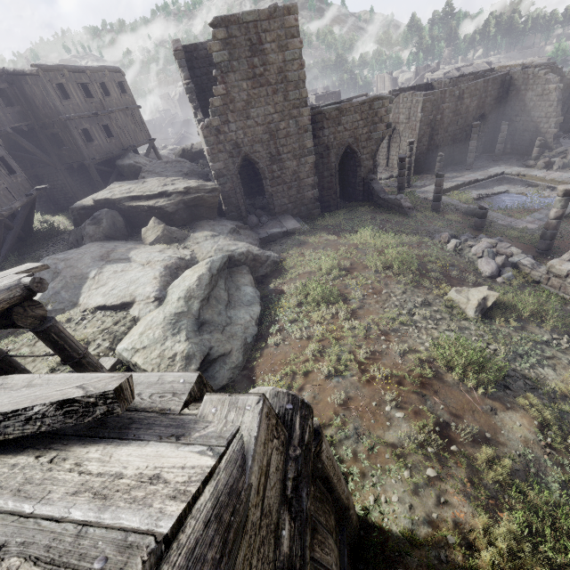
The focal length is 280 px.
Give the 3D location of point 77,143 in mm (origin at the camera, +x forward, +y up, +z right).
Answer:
(20016, 9914, -14605)

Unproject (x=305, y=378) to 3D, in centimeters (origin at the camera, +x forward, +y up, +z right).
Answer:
(731, -239, 51)

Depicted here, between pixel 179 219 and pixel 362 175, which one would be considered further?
pixel 362 175

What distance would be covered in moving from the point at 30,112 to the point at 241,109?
51.2 ft

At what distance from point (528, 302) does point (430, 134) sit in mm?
24087

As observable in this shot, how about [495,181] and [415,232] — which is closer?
[415,232]

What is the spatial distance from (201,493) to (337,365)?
6.45 meters

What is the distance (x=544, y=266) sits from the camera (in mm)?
11578

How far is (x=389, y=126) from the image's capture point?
61.1 ft

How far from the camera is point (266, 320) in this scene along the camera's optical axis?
31.8ft

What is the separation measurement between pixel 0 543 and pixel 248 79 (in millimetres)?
17404

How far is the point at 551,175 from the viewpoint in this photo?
21844 millimetres

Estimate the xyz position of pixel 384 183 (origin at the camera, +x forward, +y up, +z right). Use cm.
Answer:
(2741, 972, 955)

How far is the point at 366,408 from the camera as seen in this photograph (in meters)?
6.19

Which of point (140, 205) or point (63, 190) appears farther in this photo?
point (63, 190)

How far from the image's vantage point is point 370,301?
9688 mm

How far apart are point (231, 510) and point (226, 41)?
57.3 feet

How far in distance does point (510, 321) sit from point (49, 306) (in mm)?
15565

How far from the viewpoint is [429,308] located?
946 cm

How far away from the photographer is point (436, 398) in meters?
6.27

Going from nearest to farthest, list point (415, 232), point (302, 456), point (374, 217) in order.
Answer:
point (302, 456) → point (415, 232) → point (374, 217)

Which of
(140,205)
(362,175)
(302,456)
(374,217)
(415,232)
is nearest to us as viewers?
(302,456)

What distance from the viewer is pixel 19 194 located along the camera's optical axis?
14.7 m
